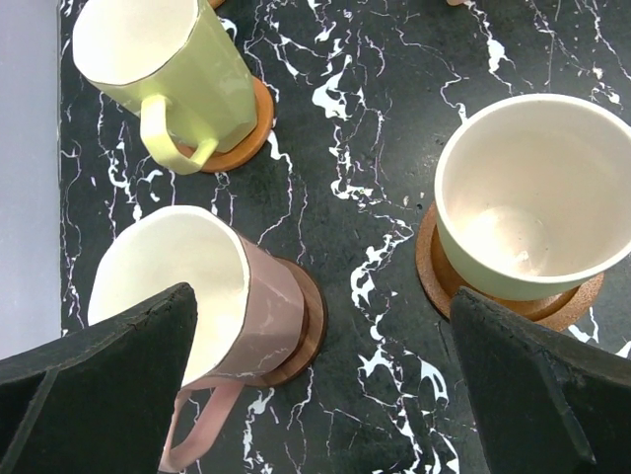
What's the distance to the spot at pixel (175, 297) from the camera position?
Answer:
13.1 centimetres.
I need the actual distance from the spot at pixel (340, 140) to the spot at pixel (547, 25), not the on-screen one.
Answer:
16.9 centimetres.
Does the spot at pixel (340, 140) or the spot at pixel (171, 455) sit farther from the camera?
Answer:
The spot at pixel (340, 140).
What is the depth value of the spot at pixel (55, 108)?
Answer:
42.5 centimetres.
depth of the spot at pixel (547, 25)
Answer:
29.9 centimetres.
From the camera, how far is the spot at pixel (11, 206)?
Answer:
38.6 centimetres.
For this image, determine the depth of the spot at pixel (105, 150).
Answer:
38.7 centimetres.
distance from the spot at pixel (171, 455) to the spot at pixel (55, 108)?
Answer:
37.6 centimetres.
